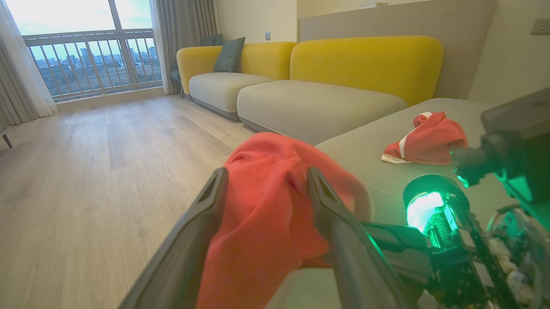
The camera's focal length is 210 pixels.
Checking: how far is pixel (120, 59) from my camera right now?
3.14m
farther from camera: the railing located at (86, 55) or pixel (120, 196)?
The railing located at (86, 55)
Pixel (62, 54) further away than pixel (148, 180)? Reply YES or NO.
YES
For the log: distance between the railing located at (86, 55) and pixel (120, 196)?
3.00m
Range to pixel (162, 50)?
3.22m
